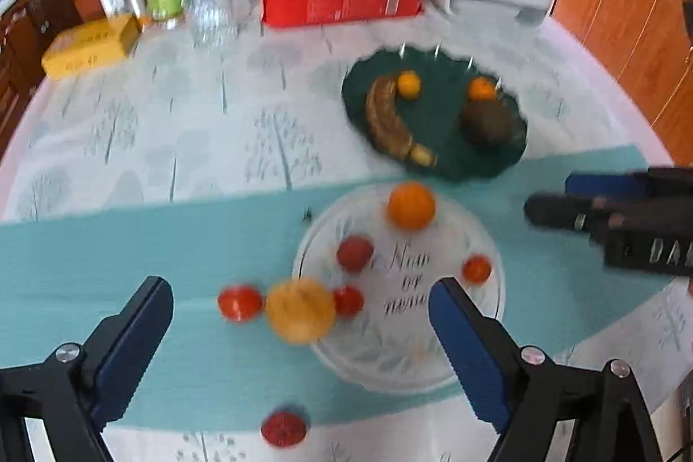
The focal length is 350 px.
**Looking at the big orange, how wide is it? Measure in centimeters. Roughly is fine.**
Just about 5 cm.

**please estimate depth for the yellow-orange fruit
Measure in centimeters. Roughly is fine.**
Around 24 cm.

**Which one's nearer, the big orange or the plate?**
Looks like the big orange.

